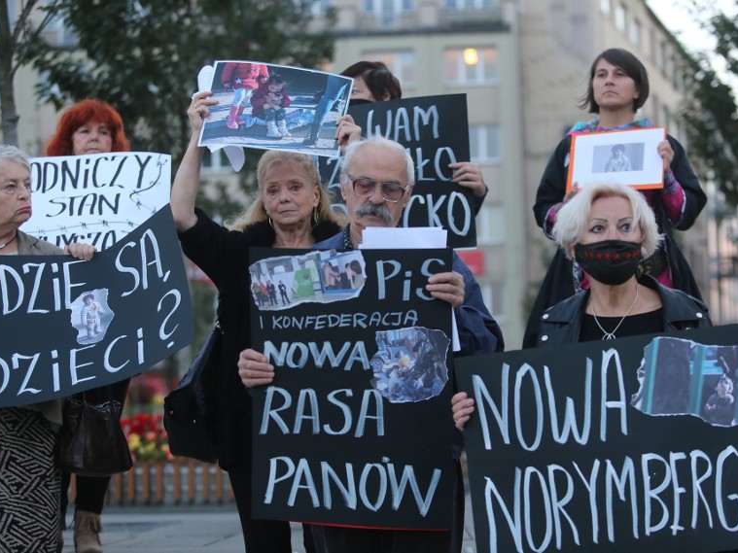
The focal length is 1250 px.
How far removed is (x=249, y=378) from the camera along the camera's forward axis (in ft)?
14.0

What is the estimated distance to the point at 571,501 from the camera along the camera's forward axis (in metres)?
3.97

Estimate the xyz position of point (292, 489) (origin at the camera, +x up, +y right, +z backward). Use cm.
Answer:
(-73, -26, -427)

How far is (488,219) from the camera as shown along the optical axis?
43325 millimetres

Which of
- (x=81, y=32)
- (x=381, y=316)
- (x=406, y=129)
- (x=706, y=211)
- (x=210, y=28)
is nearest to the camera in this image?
(x=381, y=316)

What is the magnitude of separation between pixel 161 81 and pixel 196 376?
8147 mm

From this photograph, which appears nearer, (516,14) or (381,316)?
(381,316)

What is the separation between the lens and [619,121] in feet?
19.6

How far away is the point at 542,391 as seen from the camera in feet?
13.3

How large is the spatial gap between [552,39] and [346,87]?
136 feet

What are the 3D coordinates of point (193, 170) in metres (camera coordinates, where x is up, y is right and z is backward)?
(0.40, -0.66, -4.72)

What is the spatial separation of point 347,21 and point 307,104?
133ft

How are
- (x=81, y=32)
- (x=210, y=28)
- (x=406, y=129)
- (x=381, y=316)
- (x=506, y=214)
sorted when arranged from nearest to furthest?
(x=381, y=316)
(x=406, y=129)
(x=81, y=32)
(x=210, y=28)
(x=506, y=214)

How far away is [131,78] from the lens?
39.3 ft

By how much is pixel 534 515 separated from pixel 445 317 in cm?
71

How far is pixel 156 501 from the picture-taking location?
12.7 metres

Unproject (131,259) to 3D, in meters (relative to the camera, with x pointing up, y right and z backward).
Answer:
(0.06, -0.92, -4.87)

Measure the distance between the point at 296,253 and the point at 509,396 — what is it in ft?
2.83

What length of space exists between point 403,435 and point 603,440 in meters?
0.67

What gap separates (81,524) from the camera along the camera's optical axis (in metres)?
5.79

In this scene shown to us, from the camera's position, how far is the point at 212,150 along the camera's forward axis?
15.4 feet

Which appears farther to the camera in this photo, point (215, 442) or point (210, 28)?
point (210, 28)

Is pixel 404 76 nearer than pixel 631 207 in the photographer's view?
No
